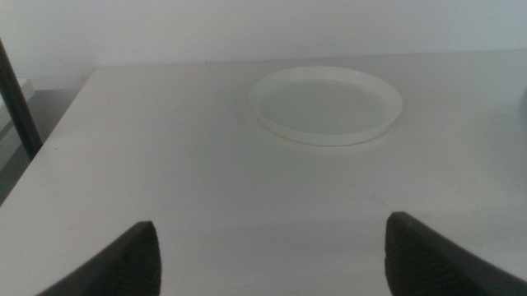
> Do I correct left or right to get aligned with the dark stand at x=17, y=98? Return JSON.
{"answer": "left"}
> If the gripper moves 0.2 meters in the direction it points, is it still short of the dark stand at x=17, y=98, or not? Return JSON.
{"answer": true}
